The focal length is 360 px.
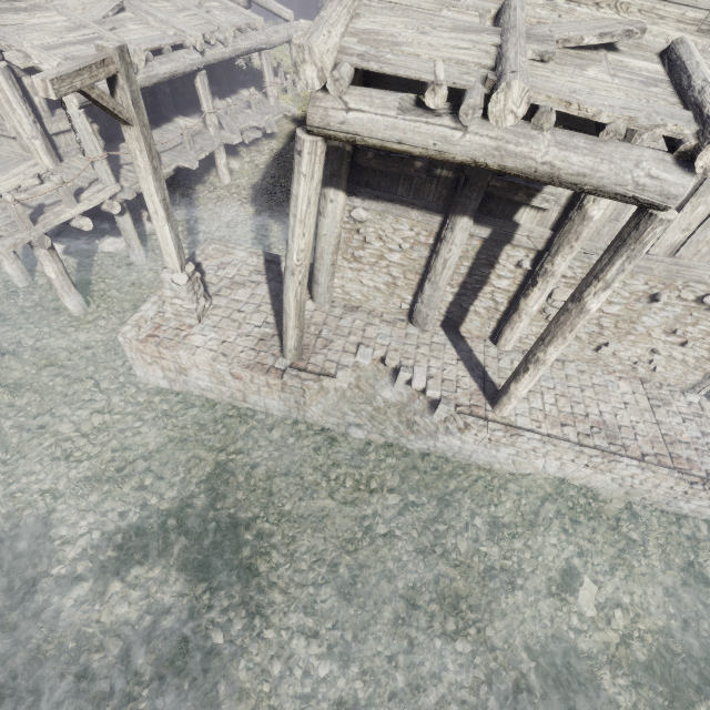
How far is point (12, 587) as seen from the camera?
5953 millimetres

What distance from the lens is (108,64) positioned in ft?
15.0

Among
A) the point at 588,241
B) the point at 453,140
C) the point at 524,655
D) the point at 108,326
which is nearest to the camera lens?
the point at 453,140

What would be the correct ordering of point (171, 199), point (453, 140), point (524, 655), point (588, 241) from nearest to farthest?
1. point (453, 140)
2. point (524, 655)
3. point (588, 241)
4. point (171, 199)

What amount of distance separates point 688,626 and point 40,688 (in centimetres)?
1073

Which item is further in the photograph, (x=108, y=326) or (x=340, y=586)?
(x=108, y=326)

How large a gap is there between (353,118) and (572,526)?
333 inches

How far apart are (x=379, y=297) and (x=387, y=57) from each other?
5.20 m

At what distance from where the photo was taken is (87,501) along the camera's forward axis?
22.7 feet

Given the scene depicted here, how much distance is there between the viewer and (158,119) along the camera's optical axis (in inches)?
493

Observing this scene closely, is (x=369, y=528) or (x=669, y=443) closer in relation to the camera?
(x=369, y=528)

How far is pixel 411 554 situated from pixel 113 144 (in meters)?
14.3

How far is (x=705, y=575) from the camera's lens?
6.99 metres

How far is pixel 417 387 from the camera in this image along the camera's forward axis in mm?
7855

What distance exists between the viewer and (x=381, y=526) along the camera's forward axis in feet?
23.2

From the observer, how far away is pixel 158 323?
26.1ft

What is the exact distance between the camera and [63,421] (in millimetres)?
7938

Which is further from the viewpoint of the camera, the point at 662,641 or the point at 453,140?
the point at 662,641

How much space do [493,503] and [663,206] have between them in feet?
19.5

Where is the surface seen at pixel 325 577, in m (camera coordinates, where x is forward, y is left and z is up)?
(6.45, 0.53, -4.04)

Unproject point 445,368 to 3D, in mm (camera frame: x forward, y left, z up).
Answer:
(8242, -2099, -322)

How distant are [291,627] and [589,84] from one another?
8824 mm

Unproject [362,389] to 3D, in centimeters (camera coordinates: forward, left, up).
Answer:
(868, -18, -85)
